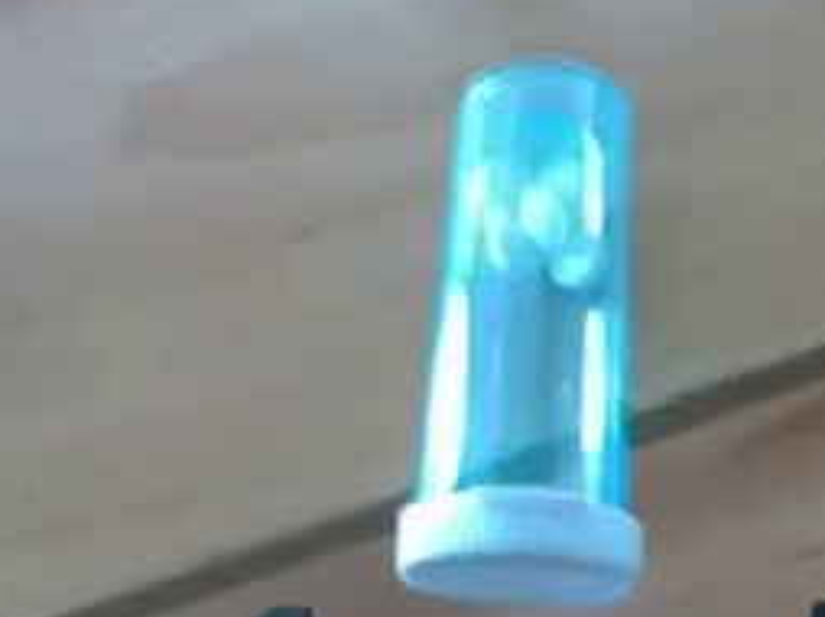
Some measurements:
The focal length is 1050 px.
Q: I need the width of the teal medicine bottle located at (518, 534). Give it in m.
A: approx. 0.023 m
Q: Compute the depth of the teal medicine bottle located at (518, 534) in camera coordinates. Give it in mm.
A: approx. 111 mm
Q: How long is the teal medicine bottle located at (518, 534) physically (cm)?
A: approx. 6.9 cm
